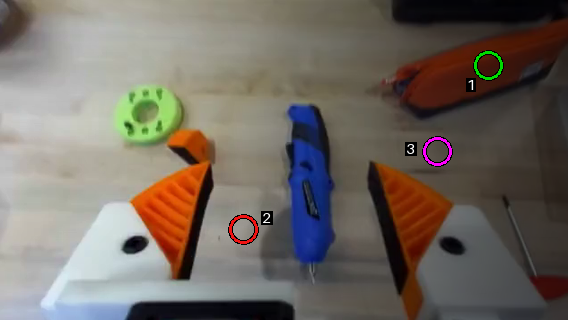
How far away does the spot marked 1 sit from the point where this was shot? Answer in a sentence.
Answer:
The depth of the spot marked 1 is 15 inches.
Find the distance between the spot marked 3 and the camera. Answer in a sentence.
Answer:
The image puts the spot marked 3 at a depth of 17 inches.
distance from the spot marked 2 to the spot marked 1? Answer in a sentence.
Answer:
The vector from the spot marked 2 to the spot marked 1 has a length of 14 inches.
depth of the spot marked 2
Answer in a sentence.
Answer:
From the look of it, the spot marked 2 is 17 inches from the camera.
